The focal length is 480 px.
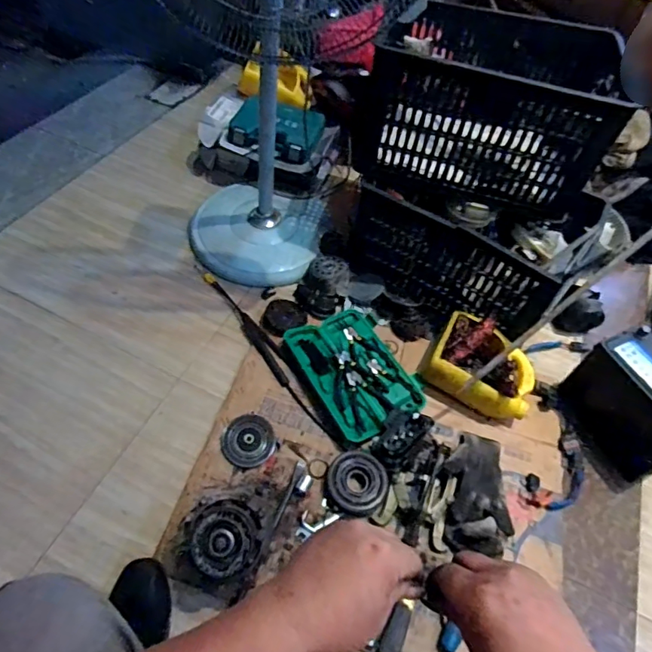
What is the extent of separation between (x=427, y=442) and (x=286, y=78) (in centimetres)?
112.4

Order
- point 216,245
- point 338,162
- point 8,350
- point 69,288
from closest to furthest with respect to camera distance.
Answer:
point 8,350 → point 69,288 → point 216,245 → point 338,162

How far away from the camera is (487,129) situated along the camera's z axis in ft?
3.11

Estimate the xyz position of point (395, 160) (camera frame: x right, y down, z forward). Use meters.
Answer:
(0.153, -0.371, 1.054)

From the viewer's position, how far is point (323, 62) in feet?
4.66

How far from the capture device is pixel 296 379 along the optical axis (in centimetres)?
107.4

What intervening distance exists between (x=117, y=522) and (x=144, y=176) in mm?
977

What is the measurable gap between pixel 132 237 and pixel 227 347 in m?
0.45

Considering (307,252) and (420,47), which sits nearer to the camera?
(420,47)

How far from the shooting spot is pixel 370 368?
108.4 centimetres

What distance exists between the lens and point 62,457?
902mm

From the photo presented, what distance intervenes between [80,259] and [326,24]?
0.94m

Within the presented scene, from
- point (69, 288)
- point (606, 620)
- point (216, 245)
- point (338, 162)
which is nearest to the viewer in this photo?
point (606, 620)

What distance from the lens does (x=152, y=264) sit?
1.21 metres

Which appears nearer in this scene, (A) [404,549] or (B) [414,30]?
(A) [404,549]

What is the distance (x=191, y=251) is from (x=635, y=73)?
4.795 feet

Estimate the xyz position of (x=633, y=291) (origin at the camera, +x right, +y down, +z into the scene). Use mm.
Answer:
(882, -104, 1402)

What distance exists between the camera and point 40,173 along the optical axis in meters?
1.36

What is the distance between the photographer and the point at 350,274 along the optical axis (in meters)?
1.20

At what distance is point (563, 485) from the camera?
99.4cm

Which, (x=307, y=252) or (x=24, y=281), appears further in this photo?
(x=307, y=252)

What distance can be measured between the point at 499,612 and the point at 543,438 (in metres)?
0.79

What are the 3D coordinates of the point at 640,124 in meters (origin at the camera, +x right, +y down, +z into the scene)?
(0.891, -0.575, 1.351)
